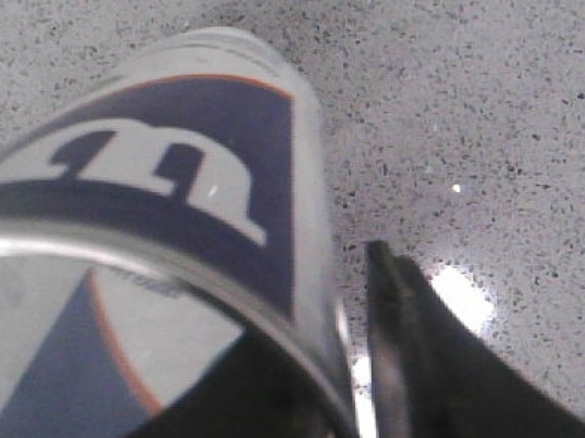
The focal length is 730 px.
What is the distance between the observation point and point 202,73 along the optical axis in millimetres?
185

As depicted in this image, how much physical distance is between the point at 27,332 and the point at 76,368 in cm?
1.4

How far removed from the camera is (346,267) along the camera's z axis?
0.287 metres

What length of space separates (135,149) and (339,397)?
47mm

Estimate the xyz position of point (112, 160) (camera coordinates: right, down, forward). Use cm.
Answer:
(-2.6, -0.9, 10.7)

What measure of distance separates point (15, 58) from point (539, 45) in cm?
21.0

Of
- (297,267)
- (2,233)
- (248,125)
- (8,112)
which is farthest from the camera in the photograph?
(8,112)

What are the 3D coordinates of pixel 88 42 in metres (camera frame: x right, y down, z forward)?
(-0.080, -0.070, 0.294)

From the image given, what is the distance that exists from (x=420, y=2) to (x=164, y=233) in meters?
0.232

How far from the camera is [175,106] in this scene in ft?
0.463

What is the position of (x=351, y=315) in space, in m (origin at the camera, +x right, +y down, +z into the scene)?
(0.023, 0.037, 0.286)

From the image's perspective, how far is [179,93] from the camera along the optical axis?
15.4 centimetres

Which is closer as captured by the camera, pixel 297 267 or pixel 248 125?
pixel 297 267

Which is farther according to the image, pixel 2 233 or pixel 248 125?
pixel 248 125

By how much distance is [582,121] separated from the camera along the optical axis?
29.3 centimetres

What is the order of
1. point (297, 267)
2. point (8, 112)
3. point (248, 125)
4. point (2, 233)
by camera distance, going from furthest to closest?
point (8, 112)
point (248, 125)
point (297, 267)
point (2, 233)

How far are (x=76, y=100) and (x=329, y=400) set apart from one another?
23.0 cm

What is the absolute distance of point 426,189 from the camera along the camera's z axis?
29.1 cm

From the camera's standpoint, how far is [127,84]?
0.180m

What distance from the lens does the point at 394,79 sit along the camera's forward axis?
29.3cm

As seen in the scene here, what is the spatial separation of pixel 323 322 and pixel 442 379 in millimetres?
24

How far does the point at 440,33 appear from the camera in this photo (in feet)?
0.966

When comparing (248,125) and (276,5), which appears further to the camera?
(276,5)
